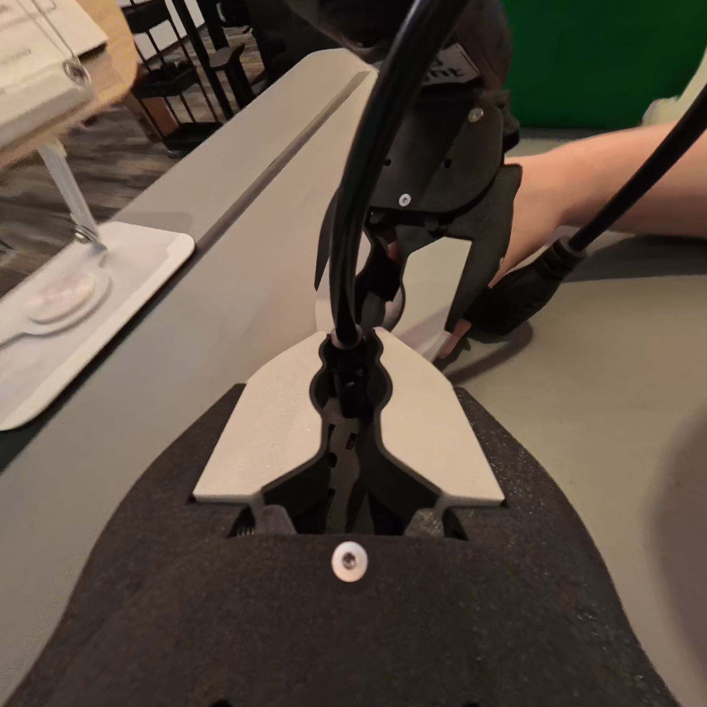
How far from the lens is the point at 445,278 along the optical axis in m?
0.135

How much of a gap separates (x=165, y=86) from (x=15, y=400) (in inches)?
92.34

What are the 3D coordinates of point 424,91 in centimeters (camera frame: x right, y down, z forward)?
(3.3, -12.0, 13.5)

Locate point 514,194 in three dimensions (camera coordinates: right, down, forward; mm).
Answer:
(67, -66, 123)

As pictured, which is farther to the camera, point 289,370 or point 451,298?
point 451,298

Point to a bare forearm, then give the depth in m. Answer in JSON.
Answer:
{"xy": [593, 183], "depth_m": 0.176}

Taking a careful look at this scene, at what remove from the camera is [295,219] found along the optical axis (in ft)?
1.010

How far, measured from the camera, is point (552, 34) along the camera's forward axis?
257mm

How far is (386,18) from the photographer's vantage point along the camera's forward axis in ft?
0.280

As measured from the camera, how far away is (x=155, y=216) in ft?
1.167

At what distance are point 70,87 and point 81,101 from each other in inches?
0.58

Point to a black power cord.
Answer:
(367, 153)

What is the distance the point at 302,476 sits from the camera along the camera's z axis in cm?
6.8

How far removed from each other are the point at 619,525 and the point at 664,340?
0.118 m

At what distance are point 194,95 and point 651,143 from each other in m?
3.709

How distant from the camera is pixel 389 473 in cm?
7.0

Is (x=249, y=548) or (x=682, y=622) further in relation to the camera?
(x=682, y=622)

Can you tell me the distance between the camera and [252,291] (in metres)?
0.262

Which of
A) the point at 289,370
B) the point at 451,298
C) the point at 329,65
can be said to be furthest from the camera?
the point at 329,65

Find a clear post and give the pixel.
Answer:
(71, 186)
